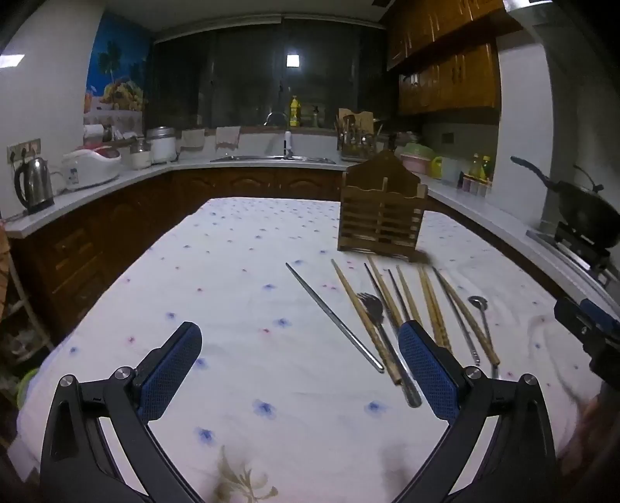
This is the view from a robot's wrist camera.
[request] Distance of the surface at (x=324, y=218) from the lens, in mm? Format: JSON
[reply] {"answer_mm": 577}
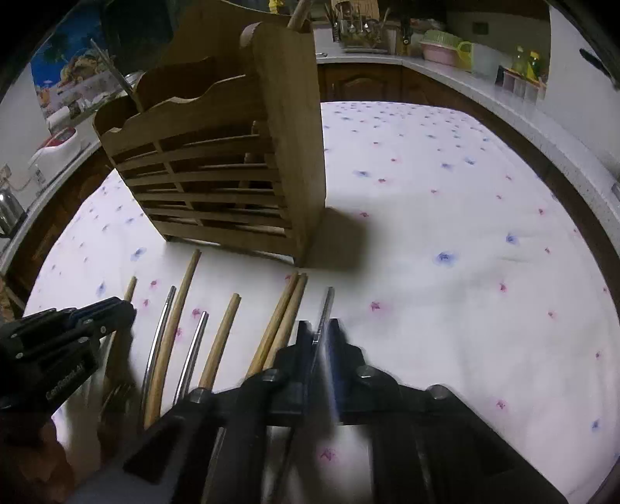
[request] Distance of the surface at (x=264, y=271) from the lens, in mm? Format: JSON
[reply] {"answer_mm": 154}
